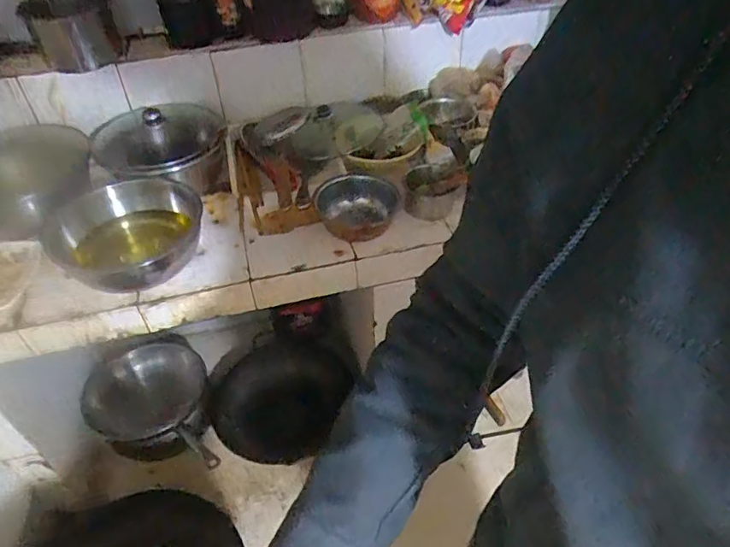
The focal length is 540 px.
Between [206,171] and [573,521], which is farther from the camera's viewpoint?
[206,171]

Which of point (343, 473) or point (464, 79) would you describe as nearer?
point (343, 473)

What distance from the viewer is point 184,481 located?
4.835 feet

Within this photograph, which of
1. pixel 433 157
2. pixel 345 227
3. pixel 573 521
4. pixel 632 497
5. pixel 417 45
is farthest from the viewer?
pixel 417 45

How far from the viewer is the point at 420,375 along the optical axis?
1.361 ft

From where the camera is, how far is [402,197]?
1114 mm

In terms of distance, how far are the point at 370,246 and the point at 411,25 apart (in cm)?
61.3

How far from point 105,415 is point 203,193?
634 mm

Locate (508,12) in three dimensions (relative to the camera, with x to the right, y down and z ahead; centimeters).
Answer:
(35.1, -64.1, 132.4)

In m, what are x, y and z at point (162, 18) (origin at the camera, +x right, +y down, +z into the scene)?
(-0.476, -0.600, 1.269)

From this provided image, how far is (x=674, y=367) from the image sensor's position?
0.207 meters

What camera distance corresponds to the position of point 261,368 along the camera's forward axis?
5.270 feet

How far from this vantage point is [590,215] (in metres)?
0.232

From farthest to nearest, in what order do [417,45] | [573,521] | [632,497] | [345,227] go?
[417,45]
[345,227]
[573,521]
[632,497]

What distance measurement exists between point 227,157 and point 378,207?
33.1 cm

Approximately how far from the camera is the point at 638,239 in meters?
0.213

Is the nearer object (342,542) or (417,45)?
(342,542)

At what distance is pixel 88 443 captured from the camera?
1296mm

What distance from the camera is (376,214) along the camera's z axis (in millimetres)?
1094

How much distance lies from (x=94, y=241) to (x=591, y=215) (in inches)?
38.21

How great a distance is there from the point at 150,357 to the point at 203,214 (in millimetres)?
644

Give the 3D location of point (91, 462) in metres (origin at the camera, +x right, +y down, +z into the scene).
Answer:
(-0.662, 0.458, 1.305)

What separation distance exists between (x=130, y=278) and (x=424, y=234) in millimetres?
552
